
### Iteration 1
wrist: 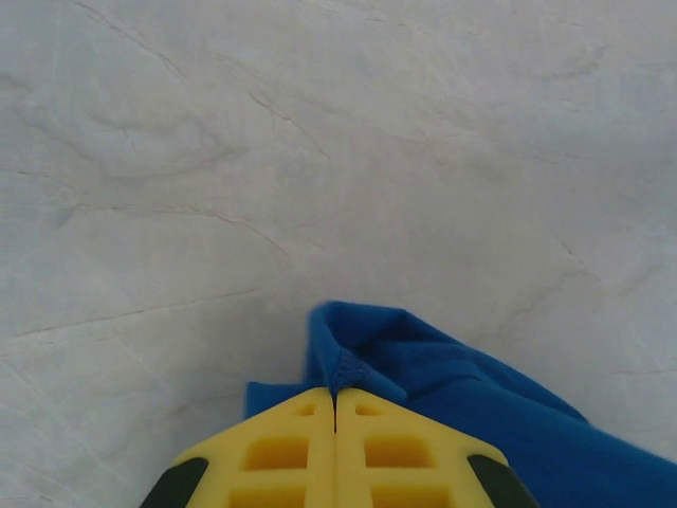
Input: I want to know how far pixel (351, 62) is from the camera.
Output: Approximately 22.3 cm.

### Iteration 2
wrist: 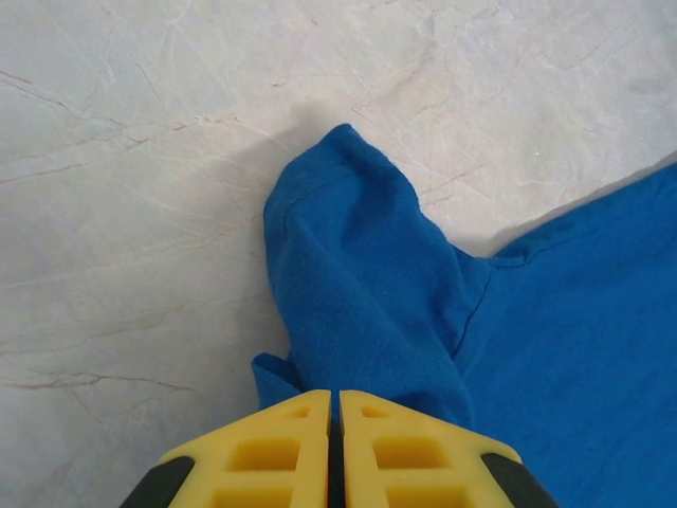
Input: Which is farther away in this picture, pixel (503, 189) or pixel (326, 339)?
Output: Pixel (503, 189).
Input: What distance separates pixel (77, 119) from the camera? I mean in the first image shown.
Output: Approximately 18.7 cm.
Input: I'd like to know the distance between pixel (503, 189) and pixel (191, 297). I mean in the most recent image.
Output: Approximately 15.8 cm.
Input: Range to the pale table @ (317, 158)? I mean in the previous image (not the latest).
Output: Approximately 21.0 cm.
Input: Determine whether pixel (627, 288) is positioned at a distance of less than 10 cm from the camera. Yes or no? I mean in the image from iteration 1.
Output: No.
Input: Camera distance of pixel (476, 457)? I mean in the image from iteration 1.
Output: Approximately 6.2 cm.
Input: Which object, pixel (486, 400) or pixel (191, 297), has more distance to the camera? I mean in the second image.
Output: Pixel (486, 400).
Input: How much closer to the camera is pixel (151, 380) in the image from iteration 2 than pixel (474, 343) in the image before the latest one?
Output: 7.8 cm.
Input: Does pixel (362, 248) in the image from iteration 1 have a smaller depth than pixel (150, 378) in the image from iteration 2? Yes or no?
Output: No.
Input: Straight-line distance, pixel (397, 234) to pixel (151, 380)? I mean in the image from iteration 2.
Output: Approximately 10.1 cm.
